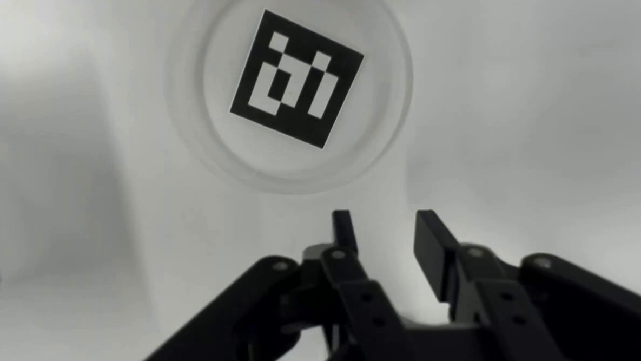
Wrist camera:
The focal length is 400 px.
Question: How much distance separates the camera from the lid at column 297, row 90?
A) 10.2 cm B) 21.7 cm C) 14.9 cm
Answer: B)

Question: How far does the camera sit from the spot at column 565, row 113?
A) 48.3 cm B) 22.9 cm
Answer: B)

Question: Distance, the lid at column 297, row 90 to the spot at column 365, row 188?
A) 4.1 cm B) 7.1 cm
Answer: B)

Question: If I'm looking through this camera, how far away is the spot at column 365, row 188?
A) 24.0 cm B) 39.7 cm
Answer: A)

